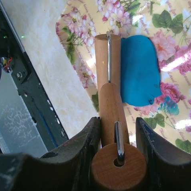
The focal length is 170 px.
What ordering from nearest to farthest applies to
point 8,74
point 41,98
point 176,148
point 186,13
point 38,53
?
1. point 176,148
2. point 186,13
3. point 38,53
4. point 41,98
5. point 8,74

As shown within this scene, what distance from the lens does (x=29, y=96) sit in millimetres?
475

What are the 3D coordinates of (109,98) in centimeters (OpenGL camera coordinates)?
(1.4, -0.3, -16.9)

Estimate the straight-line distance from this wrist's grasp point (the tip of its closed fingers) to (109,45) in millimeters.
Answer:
90

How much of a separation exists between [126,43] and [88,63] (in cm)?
8.7

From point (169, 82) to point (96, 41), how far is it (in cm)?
9.6

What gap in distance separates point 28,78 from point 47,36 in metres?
0.150

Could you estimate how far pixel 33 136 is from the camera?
0.534 meters

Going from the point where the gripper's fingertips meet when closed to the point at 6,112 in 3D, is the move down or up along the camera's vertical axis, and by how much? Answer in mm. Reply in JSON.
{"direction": "down", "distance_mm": 38}

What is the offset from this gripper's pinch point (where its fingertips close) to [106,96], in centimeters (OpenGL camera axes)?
(-1.0, 2.0, -2.6)

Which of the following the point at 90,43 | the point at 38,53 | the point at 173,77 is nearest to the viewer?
the point at 173,77

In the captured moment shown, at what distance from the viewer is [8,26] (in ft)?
1.474

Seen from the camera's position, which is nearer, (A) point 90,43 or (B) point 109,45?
(B) point 109,45

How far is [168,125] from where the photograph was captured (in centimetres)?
20.6

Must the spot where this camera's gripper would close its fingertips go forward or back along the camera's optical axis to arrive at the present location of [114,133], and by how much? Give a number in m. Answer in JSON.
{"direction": "back", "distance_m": 0.045}

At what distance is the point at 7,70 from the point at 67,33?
0.303 m

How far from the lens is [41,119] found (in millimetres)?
465

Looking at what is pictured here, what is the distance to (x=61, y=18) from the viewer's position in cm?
28.3

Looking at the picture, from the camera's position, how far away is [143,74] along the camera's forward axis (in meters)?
0.209

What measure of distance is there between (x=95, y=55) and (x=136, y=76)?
57 millimetres

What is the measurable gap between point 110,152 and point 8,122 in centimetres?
66.6

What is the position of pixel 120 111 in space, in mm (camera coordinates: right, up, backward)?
(22, -14, -151)

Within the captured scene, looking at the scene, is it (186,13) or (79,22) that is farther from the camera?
(79,22)

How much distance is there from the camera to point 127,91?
235 mm

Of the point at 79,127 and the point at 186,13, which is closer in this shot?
the point at 186,13

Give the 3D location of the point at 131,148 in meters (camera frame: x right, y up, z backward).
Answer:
(0.017, -0.025, -0.080)

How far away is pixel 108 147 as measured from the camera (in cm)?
8.4
